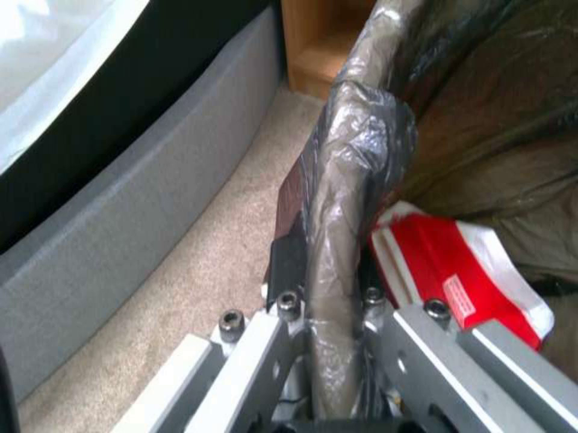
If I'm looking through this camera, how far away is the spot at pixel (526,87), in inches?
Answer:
7.3 in.
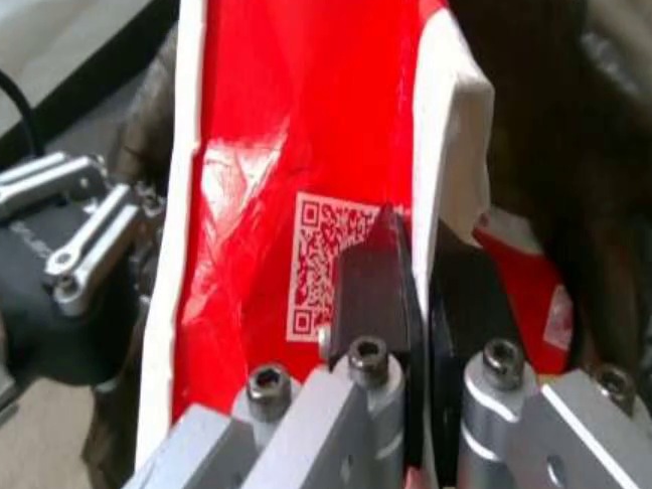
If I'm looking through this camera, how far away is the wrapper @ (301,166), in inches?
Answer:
5.3 in.
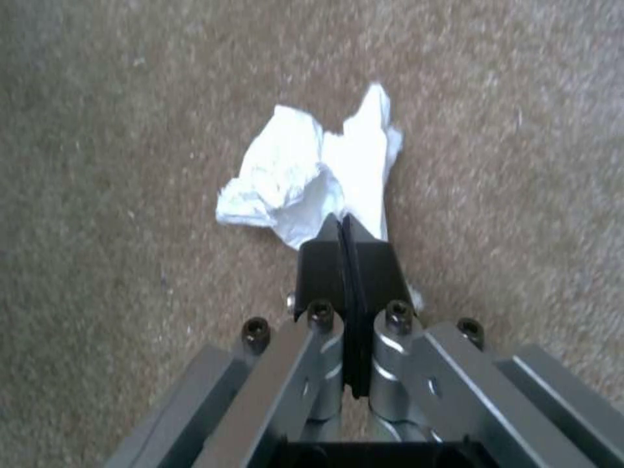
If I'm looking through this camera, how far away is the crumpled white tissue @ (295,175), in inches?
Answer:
5.6 in.
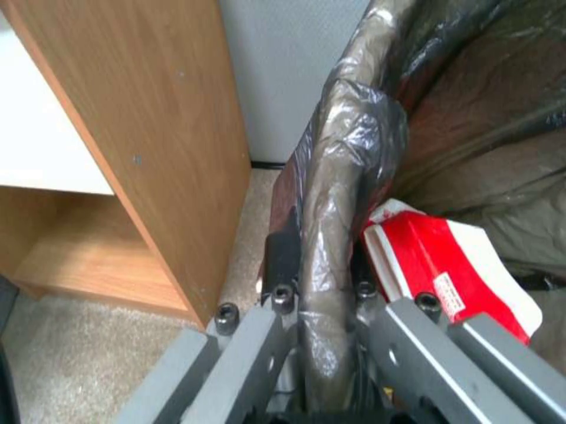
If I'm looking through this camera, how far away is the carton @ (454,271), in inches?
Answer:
8.3 in.
